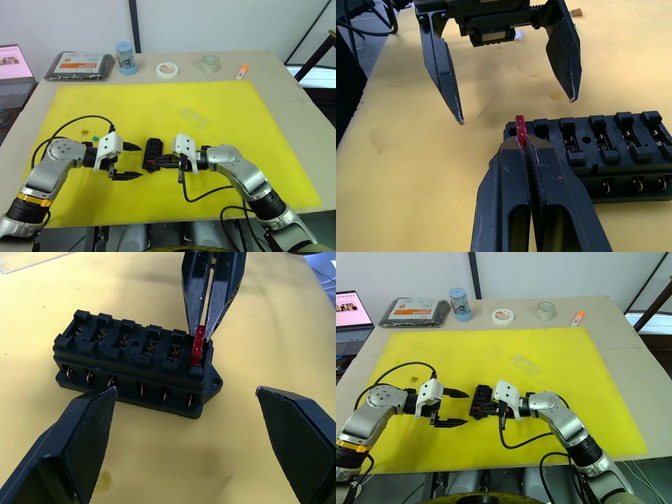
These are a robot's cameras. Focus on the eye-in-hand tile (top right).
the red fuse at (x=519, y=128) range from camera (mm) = 112
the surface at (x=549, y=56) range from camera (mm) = 166
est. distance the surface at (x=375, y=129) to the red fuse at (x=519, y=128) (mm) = 132
